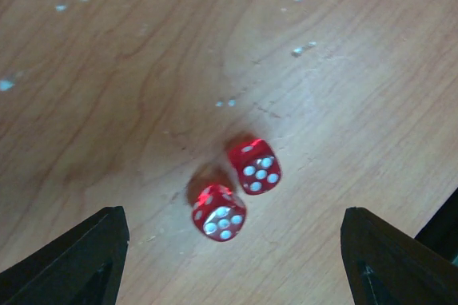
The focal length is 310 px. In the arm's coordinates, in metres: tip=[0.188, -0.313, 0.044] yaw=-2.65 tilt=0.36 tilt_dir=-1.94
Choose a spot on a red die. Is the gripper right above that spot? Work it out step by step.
Red die: pixel (254, 160)
Going straight down, the gripper lands at: (220, 199)
Error right in the picture ≈ 0.012 m
Error up in the picture ≈ 0.015 m
Picture right, in the arm's axes = (cos(yaw), sin(yaw)) = (cos(-2.65), sin(-2.65)) = (-0.882, -0.472)
Picture up, in the arm's axes = (-sin(yaw), cos(yaw)) = (0.472, -0.882)
Move = error right × picture right + error up × picture up = 0.012 × (-0.882, -0.472) + 0.015 × (0.472, -0.882) = (-0.004, -0.019) m
Target = tip + move = (0.188, -0.313) + (-0.004, -0.019) = (0.184, -0.332) m
Length of the move = √((-0.004)² + (-0.019)²) = 0.019 m
Lined up (within 0.02 m)? 0.019 < 0.02, so yes
